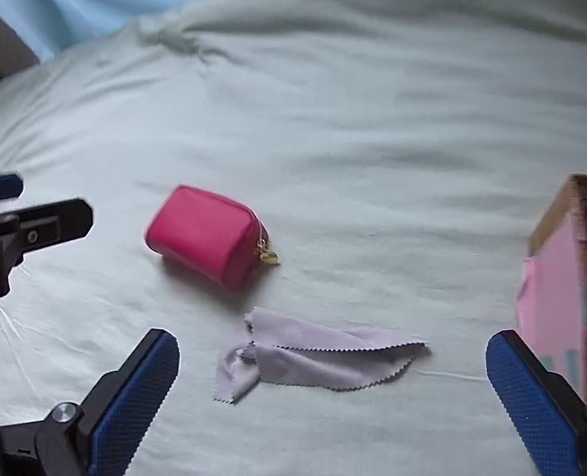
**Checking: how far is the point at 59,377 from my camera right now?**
About 29 cm

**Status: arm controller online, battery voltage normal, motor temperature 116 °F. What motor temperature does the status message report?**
116 °F

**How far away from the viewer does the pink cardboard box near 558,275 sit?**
About 17 cm

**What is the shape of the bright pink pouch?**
The pouch is roughly a rectangular block with rounded edges.

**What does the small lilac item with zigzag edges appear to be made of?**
Soft fabric

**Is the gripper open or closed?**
The gripper is open.

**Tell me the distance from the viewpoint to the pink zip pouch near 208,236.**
About 27 cm

